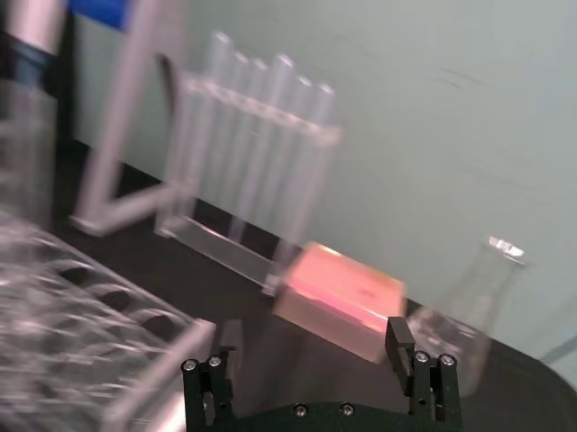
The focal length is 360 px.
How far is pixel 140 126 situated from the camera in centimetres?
89.8

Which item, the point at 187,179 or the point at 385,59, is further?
the point at 385,59

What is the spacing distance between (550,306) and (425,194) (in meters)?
0.328

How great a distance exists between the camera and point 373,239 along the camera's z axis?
773 mm

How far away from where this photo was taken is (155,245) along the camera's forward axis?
1.343 feet

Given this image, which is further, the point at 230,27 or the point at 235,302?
the point at 230,27

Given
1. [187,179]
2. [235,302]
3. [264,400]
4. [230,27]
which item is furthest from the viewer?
[230,27]

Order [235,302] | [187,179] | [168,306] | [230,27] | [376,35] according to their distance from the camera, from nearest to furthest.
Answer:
[168,306] → [235,302] → [187,179] → [376,35] → [230,27]

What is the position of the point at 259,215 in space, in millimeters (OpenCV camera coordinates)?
(-69, -3, 857)

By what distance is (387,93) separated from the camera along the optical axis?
2.171 feet

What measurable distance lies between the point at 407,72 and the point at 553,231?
393 millimetres

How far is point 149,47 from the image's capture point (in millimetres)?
343

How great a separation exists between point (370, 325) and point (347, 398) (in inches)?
2.65

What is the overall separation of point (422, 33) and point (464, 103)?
0.464 ft

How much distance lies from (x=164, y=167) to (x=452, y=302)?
30.83 inches

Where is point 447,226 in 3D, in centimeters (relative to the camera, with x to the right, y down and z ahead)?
(31.7, 1.9, 70.2)

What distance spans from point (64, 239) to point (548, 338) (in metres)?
0.870

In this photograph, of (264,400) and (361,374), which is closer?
(264,400)

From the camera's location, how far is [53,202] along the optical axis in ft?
1.444

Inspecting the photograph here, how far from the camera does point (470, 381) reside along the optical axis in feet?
1.110

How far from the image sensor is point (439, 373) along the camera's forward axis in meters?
0.134

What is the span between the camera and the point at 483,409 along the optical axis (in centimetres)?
34.6

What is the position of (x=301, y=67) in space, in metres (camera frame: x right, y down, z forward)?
(0.027, -0.298, 0.702)
